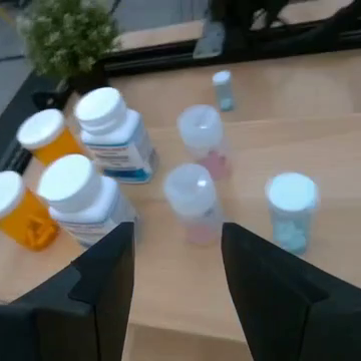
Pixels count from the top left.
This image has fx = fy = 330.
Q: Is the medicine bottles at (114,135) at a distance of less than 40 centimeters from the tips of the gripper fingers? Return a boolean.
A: True
